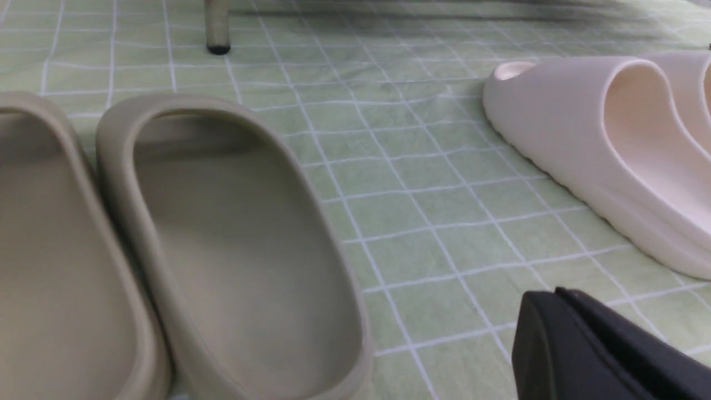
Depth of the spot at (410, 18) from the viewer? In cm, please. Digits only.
61.1

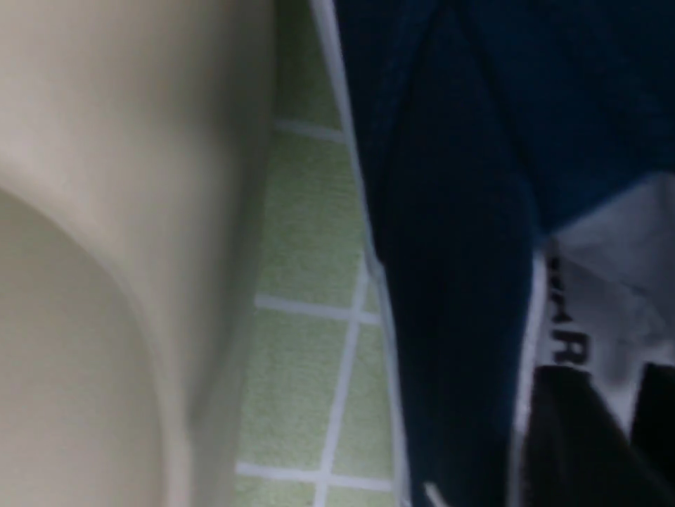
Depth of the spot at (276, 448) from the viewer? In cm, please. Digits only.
14.9

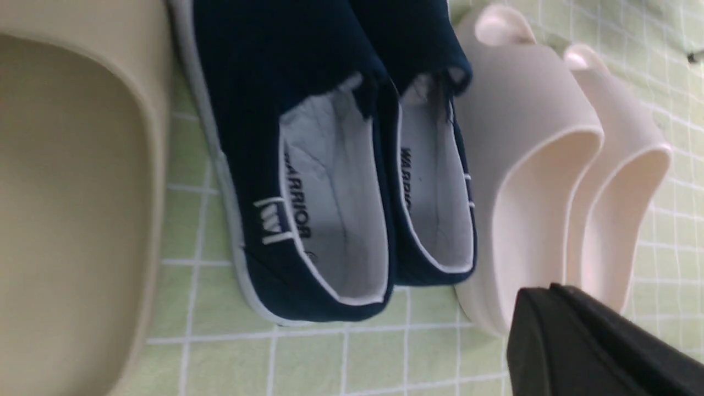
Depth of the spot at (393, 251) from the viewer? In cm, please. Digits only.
25.9

